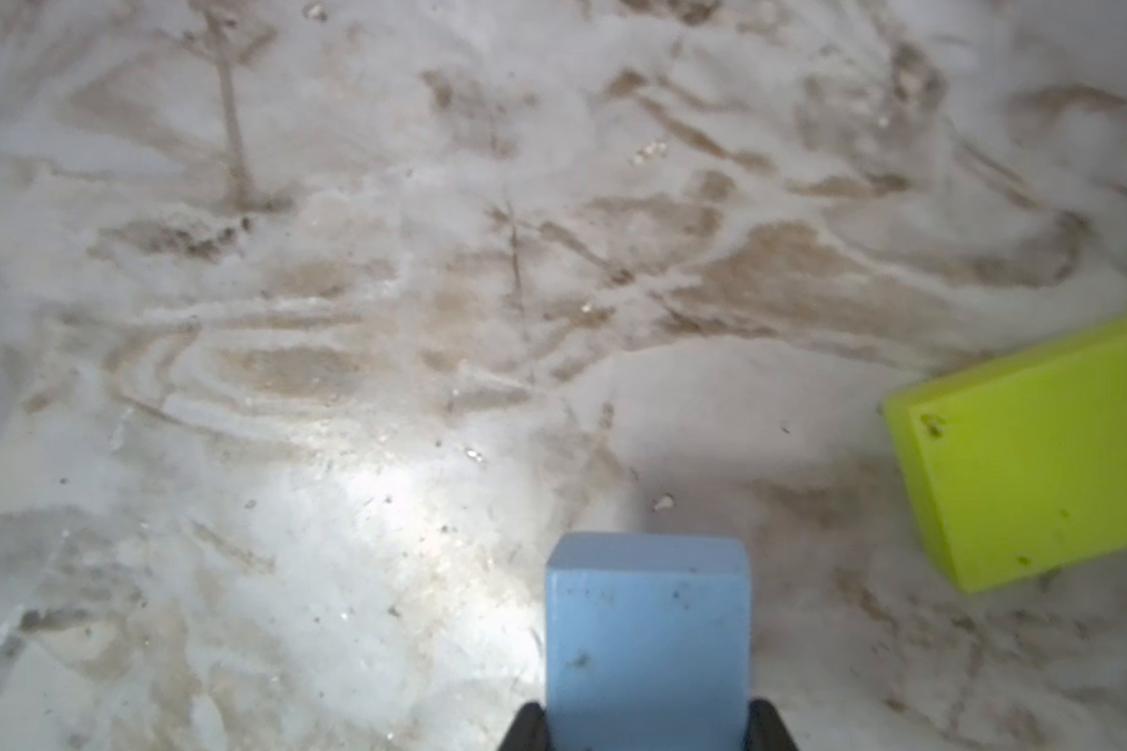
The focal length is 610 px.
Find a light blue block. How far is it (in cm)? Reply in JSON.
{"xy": [644, 597], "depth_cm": 8.5}
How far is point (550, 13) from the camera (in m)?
0.106
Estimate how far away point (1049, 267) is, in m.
0.105
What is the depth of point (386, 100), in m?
0.110
